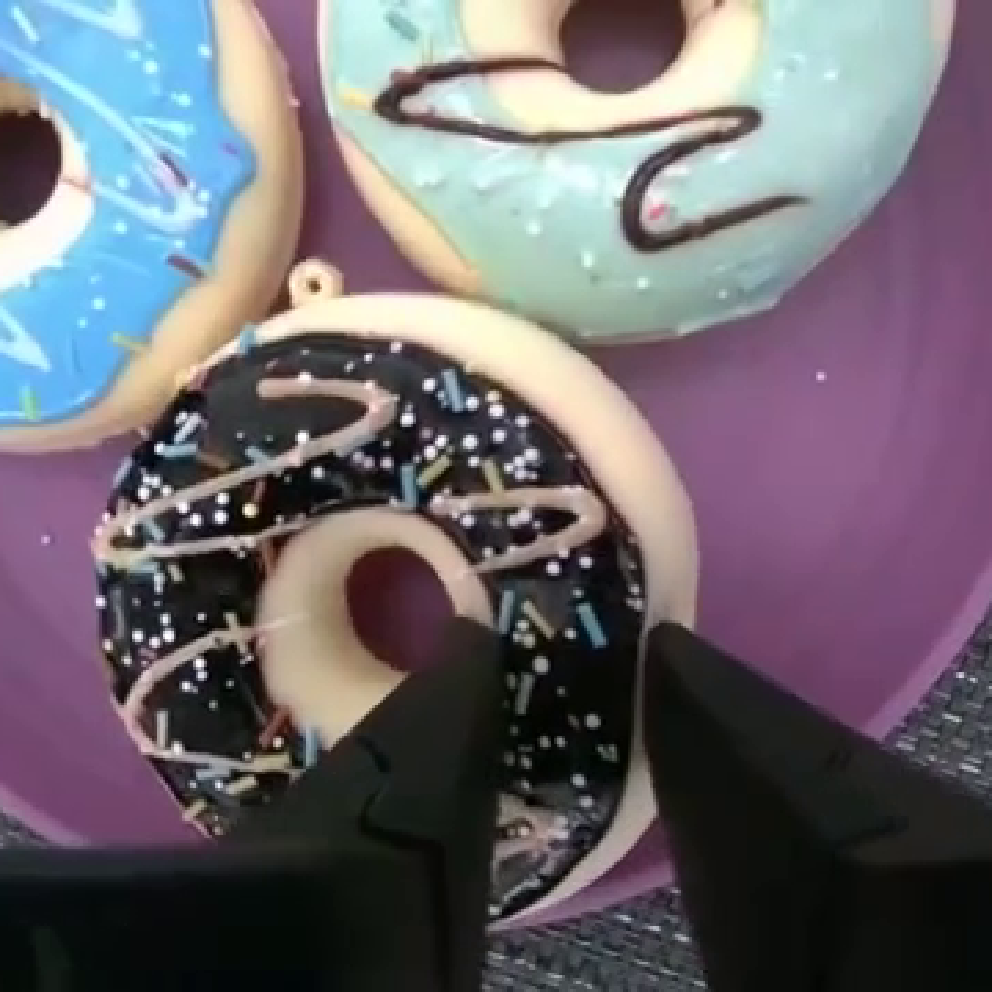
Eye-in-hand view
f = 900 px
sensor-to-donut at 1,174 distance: 0.133 m.
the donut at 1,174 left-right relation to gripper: Left.
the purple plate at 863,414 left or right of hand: Right.
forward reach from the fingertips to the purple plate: 0.038 m.
